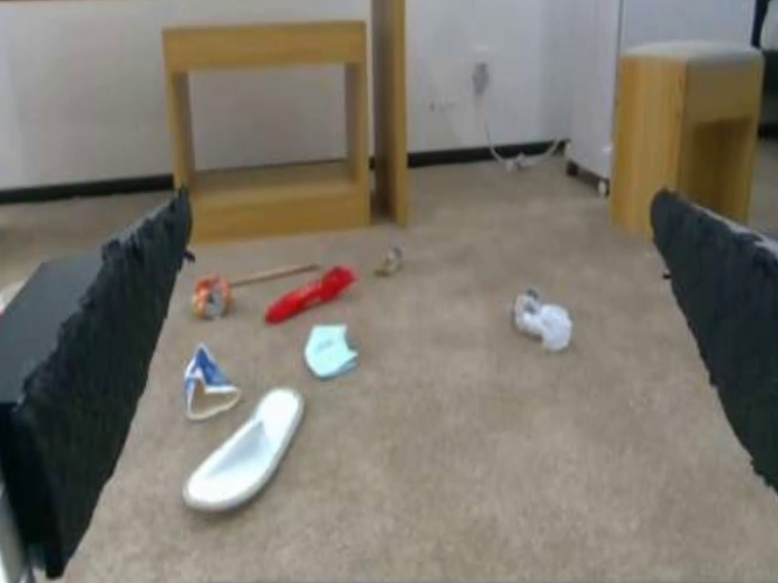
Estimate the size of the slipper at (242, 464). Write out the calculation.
Actual size ≈ 22.7 cm
Opposite edges: (200, 509), (302, 401)
Size in pixels = √((302 - 200)² + (509 - 401)²) = 149 px
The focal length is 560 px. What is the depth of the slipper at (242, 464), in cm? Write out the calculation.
Depth = focal length × actual size / size in pixels = 560 × 22.7 / 149 = 85.3 cm
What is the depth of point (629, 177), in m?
1.676
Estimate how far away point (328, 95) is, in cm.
225.6
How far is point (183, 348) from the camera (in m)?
1.163
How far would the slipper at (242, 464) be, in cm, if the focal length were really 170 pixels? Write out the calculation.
Depth = focal length × actual size / size in pixels = 170 × 22.7 / 149 = 25.9 cm
